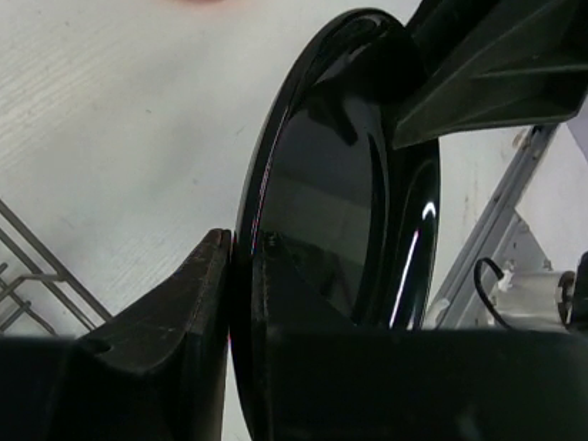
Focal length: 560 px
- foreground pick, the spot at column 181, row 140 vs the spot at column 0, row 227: spot at column 0, row 227
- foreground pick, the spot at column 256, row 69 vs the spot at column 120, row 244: spot at column 120, row 244
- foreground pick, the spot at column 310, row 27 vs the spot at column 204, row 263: spot at column 204, row 263
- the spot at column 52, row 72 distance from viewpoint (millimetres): 368
